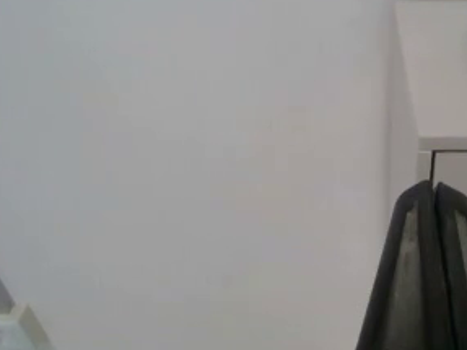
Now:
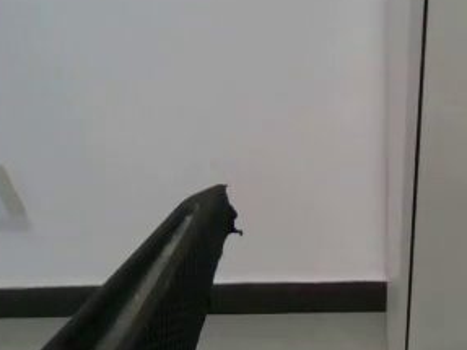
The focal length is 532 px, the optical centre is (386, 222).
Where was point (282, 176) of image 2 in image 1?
[288, 311]
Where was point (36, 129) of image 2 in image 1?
[60, 279]
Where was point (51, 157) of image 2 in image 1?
[73, 300]
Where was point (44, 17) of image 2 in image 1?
[70, 195]
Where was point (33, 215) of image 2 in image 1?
[55, 343]
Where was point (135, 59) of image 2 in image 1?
[154, 226]
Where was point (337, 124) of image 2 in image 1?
[339, 272]
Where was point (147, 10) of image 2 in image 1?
[165, 189]
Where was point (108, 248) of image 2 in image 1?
out of view
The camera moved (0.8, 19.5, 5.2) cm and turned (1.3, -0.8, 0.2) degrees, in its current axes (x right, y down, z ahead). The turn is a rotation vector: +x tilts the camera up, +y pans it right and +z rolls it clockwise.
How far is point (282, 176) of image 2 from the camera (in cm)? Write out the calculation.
In image 1: (288, 311)
Lens distortion: small
Without the rotation = (288, 311) rotated by (-1.3, 0.8, -0.2) degrees = (296, 324)
Disparity in y = 324 - 176 = 148 px
Pixels from centre = 324 - 222 = 102 px
Depth = (focal length * move down - pixels from centre * move ahead) / disparity = (532 * 19.5 - 102 * 5.2) / 148 = (10374 - 530.4) / 148 = 9843.6 / 148 = 66.5 cm
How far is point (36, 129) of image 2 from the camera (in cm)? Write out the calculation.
In image 1: (60, 279)
Lens distortion: small
Without the rotation = (60, 279) rotated by (-1.3, 0.8, -0.2) degrees = (69, 292)
Disparity in y = 292 - 129 = 163 px
Pixels from centre = 292 - 222 = 70 px
Depth = (focal length * move down - pixels from centre * move ahead) / disparity = (532 * 19.5 - 70 * 5.2) / 163 = (10374 - 364) / 163 = 10010 / 163 = 61.4 cm
